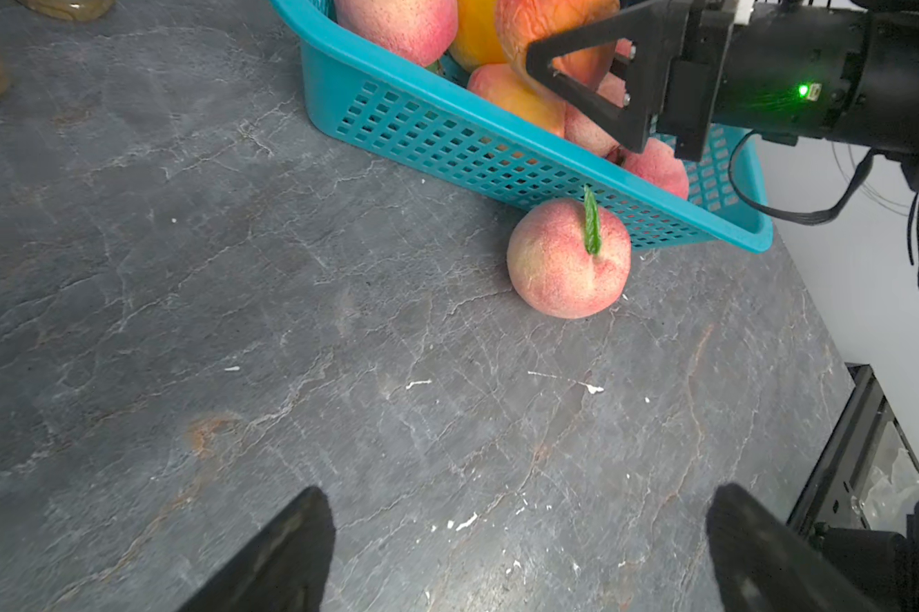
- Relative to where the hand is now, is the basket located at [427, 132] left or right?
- Easy: left.
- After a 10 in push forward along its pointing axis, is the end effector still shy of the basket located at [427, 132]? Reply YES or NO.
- NO
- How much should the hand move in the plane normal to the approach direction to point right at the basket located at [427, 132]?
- The gripper should go 2.0 in to the left and 0.9 in up.
